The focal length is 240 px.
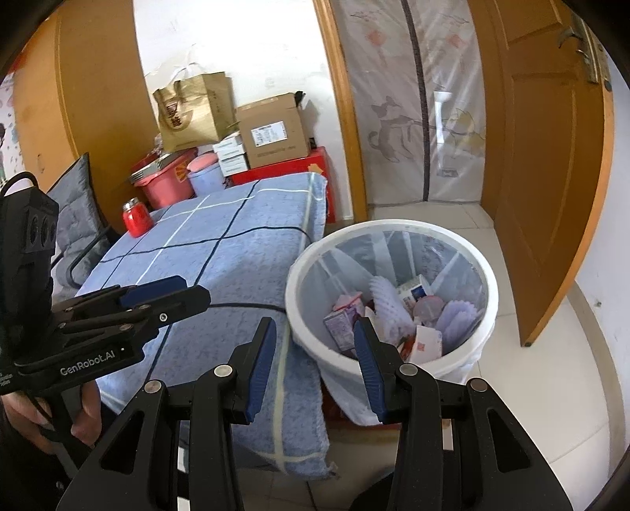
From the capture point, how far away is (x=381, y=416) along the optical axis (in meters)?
0.06

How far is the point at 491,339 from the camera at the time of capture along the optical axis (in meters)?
0.64

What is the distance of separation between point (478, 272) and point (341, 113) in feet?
2.98

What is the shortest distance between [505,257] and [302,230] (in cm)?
103.9

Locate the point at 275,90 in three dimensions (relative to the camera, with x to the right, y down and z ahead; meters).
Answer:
(-0.162, -0.754, 0.846)

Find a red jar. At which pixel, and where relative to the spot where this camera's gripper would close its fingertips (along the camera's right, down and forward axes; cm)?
(136,216), offset (-49.6, -17.0, 40.8)

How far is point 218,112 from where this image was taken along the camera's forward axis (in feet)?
2.57

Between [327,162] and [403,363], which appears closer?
[403,363]

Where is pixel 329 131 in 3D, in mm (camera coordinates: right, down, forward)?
(73, -582, 945)

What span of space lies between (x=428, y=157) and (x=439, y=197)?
278mm

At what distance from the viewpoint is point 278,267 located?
1.028 ft

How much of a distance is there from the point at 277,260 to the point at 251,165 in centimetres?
73.5

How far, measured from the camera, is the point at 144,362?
221mm

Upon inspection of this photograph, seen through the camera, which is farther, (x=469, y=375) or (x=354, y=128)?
(x=354, y=128)

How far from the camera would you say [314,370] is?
0.24 metres

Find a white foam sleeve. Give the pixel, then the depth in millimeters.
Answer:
(388, 300), 288 millimeters

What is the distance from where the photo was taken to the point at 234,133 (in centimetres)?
83.8

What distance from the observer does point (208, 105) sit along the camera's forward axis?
719 mm

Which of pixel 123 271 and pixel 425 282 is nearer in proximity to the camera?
pixel 425 282
